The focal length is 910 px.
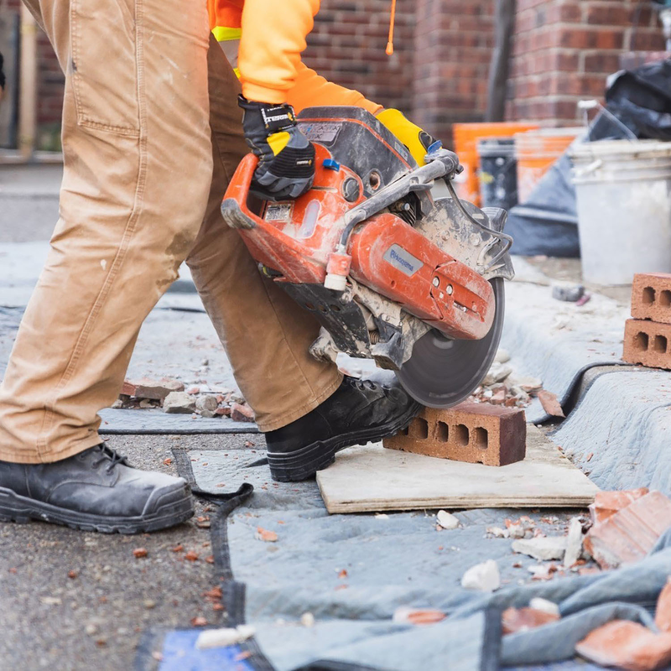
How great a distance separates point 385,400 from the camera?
96.3 inches

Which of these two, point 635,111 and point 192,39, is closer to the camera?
point 192,39

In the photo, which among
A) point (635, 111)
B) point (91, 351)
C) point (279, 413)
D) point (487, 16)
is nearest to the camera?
point (91, 351)

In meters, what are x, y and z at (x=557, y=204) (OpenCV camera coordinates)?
(1.24, -0.73, 5.10)

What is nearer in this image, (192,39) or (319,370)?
(192,39)

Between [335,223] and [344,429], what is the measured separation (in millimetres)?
617

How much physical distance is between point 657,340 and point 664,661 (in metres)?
1.51

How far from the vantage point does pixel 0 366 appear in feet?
10.9

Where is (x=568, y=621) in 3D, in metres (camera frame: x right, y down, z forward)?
(0.37, 0.46, 1.45)

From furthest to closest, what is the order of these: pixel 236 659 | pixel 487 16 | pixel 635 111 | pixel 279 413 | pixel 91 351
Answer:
pixel 487 16 → pixel 635 111 → pixel 279 413 → pixel 91 351 → pixel 236 659

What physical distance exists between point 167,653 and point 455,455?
45.7 inches

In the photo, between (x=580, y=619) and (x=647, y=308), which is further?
(x=647, y=308)

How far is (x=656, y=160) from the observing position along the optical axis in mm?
4270

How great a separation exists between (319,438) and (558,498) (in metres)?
0.62

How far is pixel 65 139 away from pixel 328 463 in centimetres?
104

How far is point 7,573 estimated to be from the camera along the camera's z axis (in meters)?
1.76

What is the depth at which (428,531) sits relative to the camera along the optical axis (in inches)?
79.4

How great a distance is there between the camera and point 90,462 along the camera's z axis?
201 centimetres

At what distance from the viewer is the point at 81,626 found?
61.2 inches

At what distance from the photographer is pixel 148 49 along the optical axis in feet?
6.12

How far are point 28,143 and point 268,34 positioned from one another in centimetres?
863

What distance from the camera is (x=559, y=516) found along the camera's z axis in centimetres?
214

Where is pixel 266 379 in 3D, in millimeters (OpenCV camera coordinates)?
(-174, 111, 2299)
